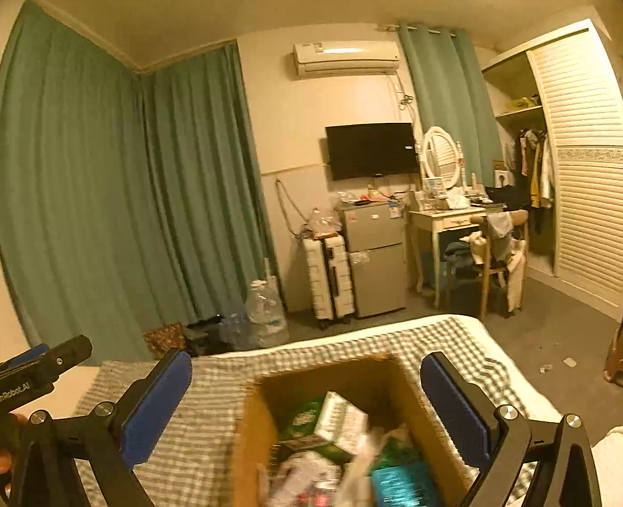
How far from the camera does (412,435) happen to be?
0.32 metres

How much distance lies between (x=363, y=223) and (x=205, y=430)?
1.62 metres

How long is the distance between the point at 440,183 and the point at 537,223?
3.653 ft

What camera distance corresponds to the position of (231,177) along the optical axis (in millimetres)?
2125

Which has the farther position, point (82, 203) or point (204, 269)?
point (204, 269)

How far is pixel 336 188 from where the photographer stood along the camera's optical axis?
2157mm

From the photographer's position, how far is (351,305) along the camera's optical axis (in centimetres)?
195.3

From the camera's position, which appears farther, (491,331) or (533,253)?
(533,253)

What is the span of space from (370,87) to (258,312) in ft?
6.54

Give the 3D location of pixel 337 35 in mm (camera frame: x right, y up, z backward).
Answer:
(234, 1935, -1877)

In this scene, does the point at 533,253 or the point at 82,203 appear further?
the point at 533,253

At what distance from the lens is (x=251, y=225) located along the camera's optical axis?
7.260 ft

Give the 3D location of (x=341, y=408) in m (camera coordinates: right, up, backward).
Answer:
(0.045, -0.225, -0.357)

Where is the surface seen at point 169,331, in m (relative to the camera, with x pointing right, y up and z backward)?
(-1.058, -0.567, -1.809)

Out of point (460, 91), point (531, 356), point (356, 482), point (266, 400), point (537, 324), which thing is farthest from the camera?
point (460, 91)

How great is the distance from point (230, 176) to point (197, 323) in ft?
4.28

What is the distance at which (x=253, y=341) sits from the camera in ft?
5.94

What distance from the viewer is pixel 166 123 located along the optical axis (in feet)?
6.45

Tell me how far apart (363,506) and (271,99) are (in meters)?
2.39

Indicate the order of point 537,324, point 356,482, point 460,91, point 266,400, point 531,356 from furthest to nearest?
point 460,91 → point 537,324 → point 531,356 → point 266,400 → point 356,482

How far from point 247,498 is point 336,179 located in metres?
2.09

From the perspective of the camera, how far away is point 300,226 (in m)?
2.21

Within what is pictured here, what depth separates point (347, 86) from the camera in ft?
6.54
